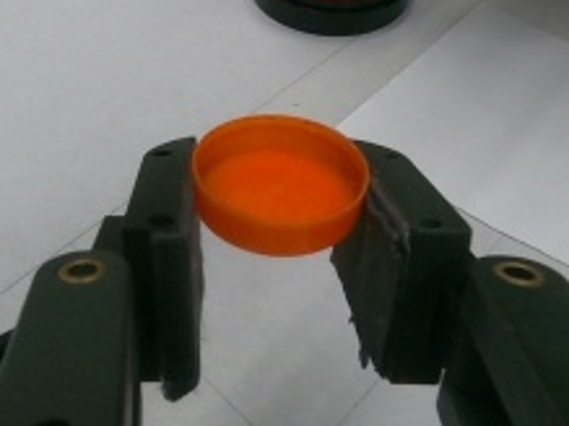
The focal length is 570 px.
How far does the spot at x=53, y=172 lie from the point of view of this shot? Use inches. 7.1 inches.
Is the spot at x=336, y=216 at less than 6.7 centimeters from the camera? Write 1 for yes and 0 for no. 0
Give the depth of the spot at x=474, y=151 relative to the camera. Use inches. 7.9 inches.
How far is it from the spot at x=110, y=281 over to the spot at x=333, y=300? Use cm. 9.8 centimeters.
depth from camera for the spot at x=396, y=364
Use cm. 9.2 centimeters.
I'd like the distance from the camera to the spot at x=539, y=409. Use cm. 6.1 centimeters.
